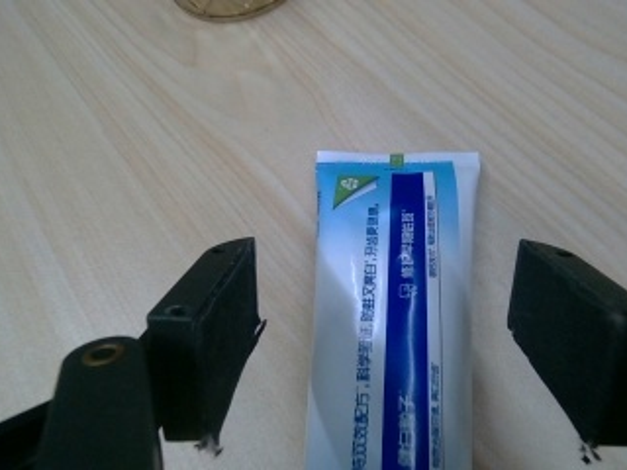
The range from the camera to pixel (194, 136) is 17.8 cm.
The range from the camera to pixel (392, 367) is 10.8 cm.
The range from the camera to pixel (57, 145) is 18.6 cm.
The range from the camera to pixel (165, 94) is 18.9 cm.
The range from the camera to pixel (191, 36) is 20.1 cm.
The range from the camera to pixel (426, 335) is 11.1 cm.
